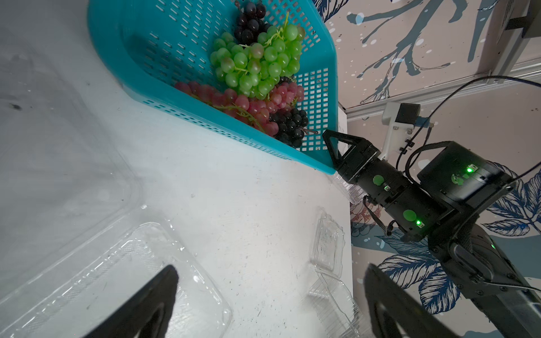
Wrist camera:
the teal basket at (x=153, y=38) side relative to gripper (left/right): left
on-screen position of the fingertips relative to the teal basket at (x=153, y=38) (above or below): below
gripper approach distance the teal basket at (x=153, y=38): 7.6 in
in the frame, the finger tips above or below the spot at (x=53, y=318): above
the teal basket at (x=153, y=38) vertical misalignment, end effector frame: up by 4.4 in
